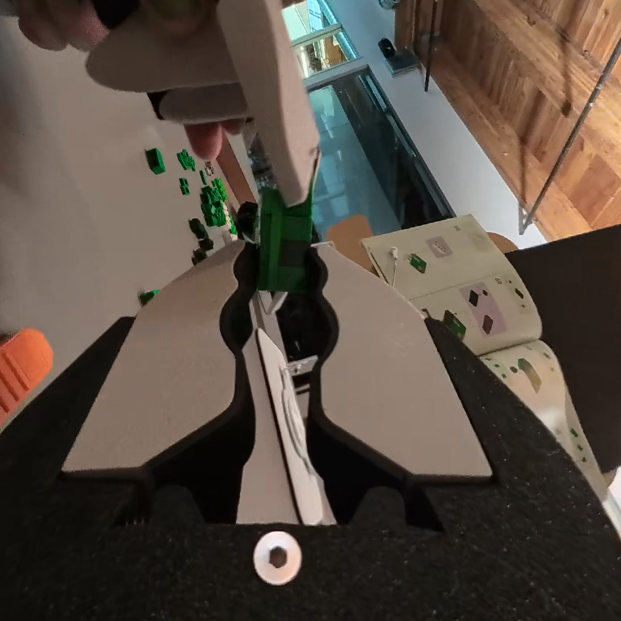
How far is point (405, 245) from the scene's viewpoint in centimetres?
55.3

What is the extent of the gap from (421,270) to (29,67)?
0.461 metres

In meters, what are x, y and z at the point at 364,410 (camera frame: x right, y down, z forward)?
(0.009, 0.018, 0.075)

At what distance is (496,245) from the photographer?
57.3cm

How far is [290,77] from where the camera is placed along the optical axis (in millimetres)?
101

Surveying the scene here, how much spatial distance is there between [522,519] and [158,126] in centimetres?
37.6

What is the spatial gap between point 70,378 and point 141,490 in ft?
0.094

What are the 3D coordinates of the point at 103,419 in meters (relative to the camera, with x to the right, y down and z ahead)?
(-0.036, 0.019, 0.069)

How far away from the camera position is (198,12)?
0.320ft

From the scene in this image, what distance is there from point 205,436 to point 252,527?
0.062 ft

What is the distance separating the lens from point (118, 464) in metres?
0.063

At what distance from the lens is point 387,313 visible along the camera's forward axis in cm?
9.8

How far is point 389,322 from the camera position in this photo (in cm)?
9.5

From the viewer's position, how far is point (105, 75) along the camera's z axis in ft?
0.353

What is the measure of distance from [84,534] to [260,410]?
1.150 feet

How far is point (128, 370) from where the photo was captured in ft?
0.258

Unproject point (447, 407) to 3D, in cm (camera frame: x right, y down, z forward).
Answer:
(2.4, 1.7, 7.7)
